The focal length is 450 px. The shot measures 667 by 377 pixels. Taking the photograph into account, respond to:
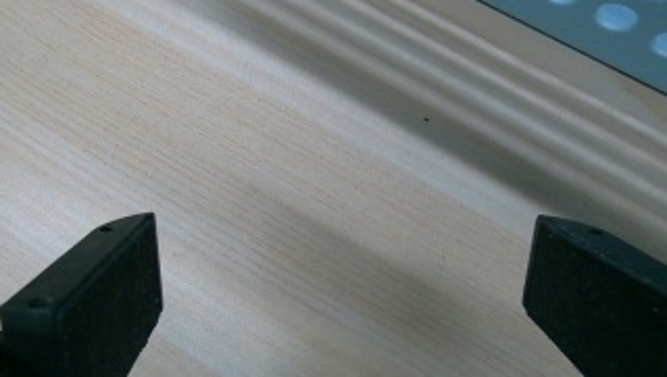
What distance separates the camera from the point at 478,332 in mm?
132

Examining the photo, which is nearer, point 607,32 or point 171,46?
point 607,32

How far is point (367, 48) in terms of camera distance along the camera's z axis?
145 millimetres

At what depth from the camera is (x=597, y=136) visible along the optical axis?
5.44 inches

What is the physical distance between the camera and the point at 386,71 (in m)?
0.143

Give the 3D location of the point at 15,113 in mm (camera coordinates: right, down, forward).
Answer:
(-108, -26, 148)

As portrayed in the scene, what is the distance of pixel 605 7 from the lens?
11.7 cm

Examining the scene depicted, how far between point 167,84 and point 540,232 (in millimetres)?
118

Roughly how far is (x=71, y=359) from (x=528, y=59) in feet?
0.461

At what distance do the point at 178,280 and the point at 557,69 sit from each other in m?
0.132

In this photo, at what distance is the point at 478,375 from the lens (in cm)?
13.1

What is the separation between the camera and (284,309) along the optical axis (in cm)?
13.5

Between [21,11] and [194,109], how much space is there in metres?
0.074

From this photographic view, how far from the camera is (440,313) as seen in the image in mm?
133

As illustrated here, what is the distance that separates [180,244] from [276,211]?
0.032 metres

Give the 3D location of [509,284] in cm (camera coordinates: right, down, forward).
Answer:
(5.1, 2.8, 13.4)

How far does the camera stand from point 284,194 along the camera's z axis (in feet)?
0.459

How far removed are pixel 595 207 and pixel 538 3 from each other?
0.060m

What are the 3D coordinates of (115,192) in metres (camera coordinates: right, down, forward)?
(-0.071, 0.001, 0.142)
